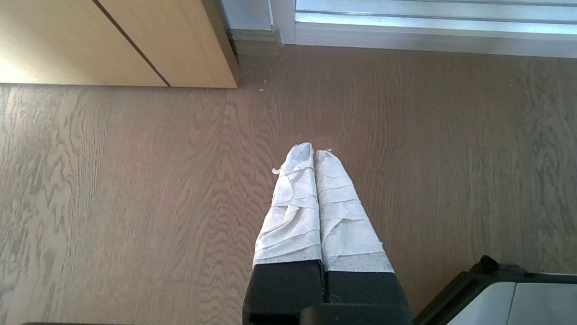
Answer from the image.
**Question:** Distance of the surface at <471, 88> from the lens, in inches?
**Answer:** 27.8 inches.

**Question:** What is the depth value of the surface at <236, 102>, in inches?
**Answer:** 27.7 inches.

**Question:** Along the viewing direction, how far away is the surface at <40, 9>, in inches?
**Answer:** 18.5 inches.

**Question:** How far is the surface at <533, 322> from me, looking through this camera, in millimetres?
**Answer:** 363 millimetres.

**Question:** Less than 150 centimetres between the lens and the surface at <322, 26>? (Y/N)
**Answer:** Y.

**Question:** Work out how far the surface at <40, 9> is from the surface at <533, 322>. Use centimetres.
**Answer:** 78.0 centimetres.

